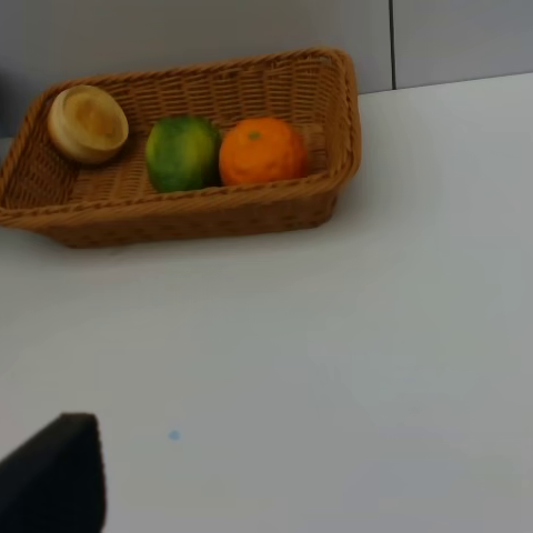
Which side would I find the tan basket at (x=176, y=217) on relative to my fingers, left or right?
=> The tan basket at (x=176, y=217)? left.
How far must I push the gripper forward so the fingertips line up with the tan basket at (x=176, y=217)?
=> I'd say 40.4 cm.
